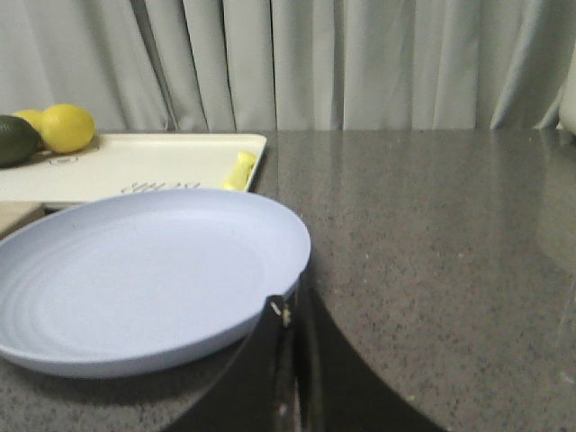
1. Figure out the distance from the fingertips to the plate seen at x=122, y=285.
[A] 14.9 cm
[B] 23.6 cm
[B]
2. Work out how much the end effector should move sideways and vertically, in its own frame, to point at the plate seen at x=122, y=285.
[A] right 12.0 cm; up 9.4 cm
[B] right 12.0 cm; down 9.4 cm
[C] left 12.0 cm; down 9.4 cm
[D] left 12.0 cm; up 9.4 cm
[C]
